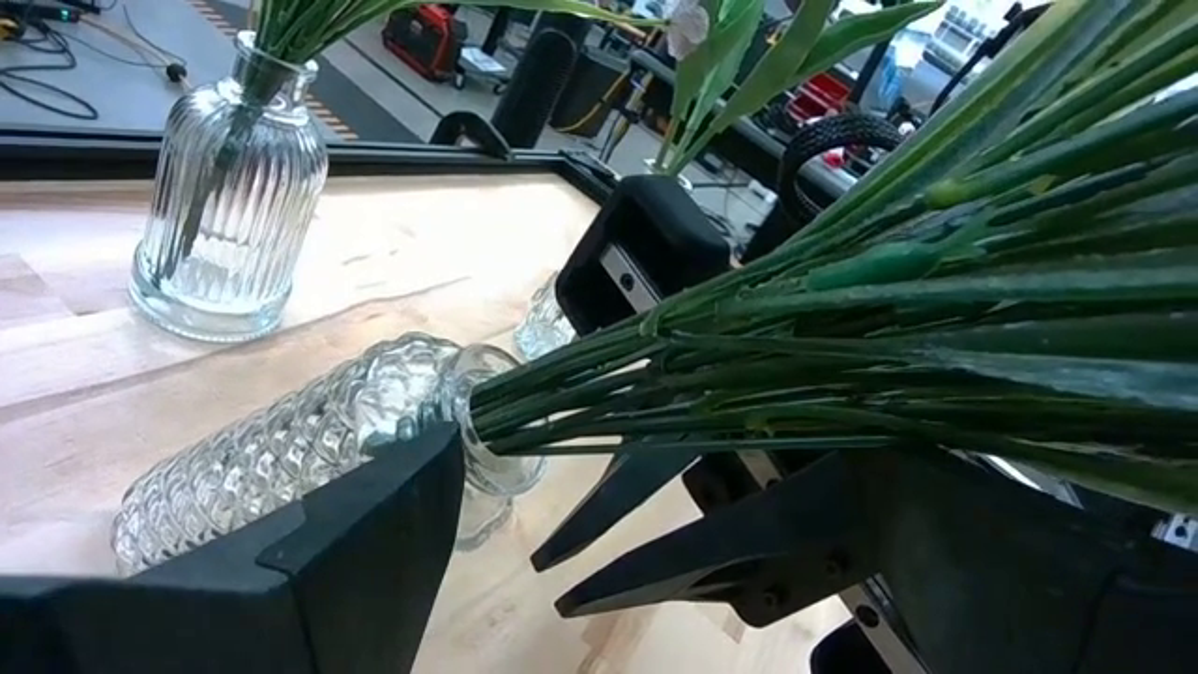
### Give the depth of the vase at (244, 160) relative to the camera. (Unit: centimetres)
24.4 cm.

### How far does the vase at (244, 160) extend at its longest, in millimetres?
127 mm.

